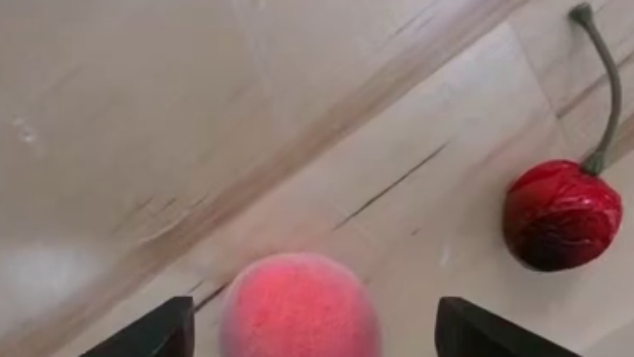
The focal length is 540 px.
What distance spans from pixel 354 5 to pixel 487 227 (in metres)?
0.059

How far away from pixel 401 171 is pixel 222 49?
46mm

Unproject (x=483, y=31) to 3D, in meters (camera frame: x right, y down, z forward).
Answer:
(0.034, -0.030, 0.117)

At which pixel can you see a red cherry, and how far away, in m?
(562, 213), 0.113 m

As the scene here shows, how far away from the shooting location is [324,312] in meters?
0.101

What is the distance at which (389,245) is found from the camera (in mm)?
126

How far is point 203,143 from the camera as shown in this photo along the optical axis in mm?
111

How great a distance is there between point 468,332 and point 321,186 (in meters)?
0.044

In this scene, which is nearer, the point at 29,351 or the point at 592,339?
the point at 29,351

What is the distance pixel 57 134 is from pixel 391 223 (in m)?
0.073

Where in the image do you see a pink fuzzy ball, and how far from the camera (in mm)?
(301, 336), 99 mm

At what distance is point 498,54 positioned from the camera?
119 mm

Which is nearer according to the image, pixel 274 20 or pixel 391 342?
pixel 274 20

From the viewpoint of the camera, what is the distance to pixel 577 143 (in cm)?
12.8

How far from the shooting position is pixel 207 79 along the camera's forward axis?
4.25 inches

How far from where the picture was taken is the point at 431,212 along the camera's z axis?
12.6cm

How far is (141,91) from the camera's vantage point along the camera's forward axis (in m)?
0.106

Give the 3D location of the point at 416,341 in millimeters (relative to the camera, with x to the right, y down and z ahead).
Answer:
(25, 41, 135)

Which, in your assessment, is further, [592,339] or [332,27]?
[592,339]
